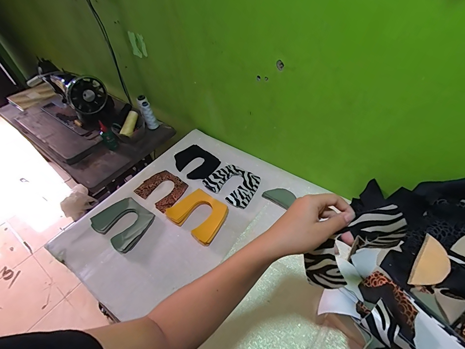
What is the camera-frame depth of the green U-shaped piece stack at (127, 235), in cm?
71.6
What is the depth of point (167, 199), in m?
0.796
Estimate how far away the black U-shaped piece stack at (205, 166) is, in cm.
87.2
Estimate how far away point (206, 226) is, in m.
0.702
